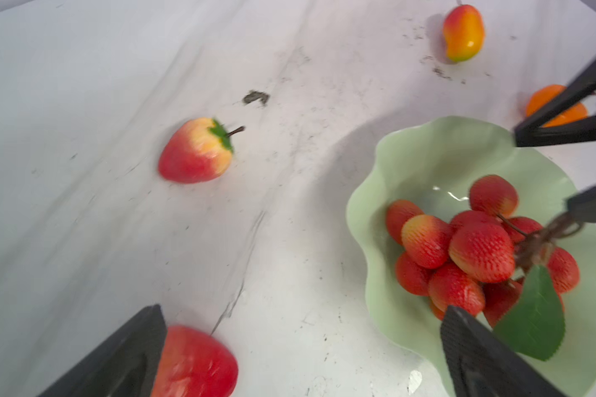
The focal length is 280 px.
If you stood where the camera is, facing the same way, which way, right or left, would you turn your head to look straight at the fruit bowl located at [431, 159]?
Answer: right
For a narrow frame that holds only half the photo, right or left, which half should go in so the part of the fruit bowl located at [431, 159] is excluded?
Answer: left
